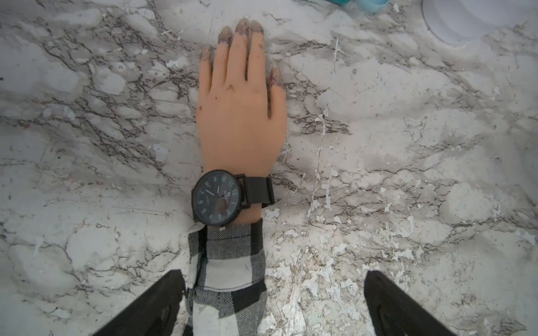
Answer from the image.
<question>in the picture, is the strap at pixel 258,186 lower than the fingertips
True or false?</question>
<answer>false</answer>
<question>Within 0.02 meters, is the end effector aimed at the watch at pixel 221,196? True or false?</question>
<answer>false</answer>
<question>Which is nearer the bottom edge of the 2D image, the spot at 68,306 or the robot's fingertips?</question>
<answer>the spot at 68,306</answer>
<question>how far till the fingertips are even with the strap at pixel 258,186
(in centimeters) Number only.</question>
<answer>7.0</answer>
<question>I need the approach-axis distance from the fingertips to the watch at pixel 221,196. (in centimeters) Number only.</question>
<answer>5.6</answer>
